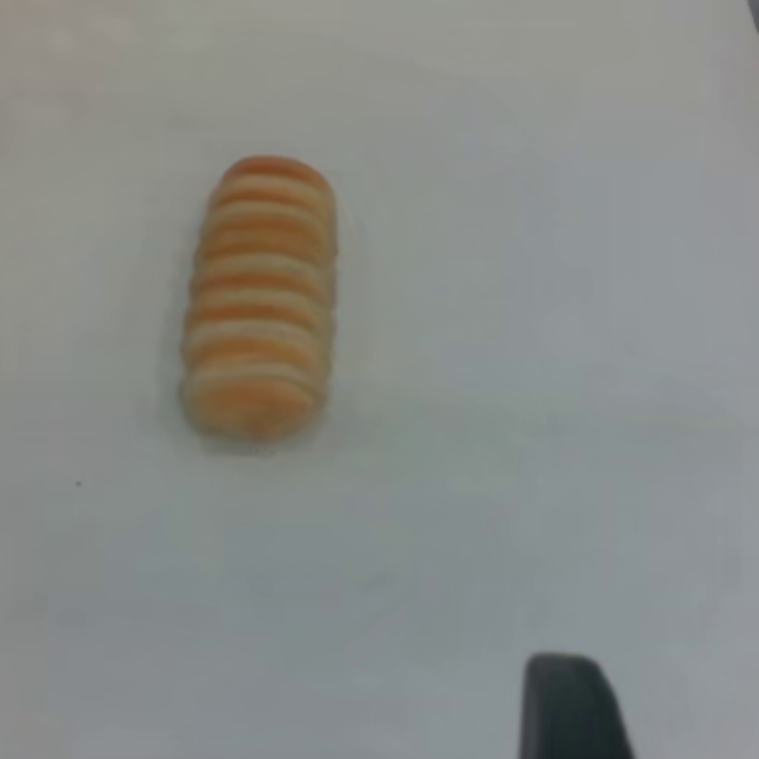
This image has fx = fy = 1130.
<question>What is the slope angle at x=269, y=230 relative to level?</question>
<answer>2 degrees</answer>
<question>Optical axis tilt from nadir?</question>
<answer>35 degrees</answer>
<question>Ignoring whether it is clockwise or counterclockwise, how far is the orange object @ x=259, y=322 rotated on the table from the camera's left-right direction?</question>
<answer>87 degrees</answer>
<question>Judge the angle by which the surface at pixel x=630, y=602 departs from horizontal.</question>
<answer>0 degrees</answer>
